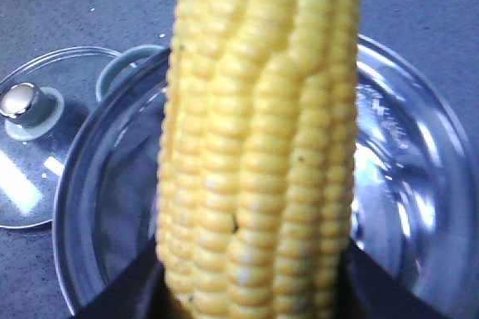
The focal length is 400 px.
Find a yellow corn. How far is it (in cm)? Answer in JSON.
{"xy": [258, 157], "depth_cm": 7.9}
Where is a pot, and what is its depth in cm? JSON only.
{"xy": [408, 165], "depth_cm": 22.8}
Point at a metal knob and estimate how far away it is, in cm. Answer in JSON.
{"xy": [23, 103], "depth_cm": 42.9}
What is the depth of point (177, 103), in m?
0.09
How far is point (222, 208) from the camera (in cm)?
8.0
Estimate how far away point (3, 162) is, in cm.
44.2
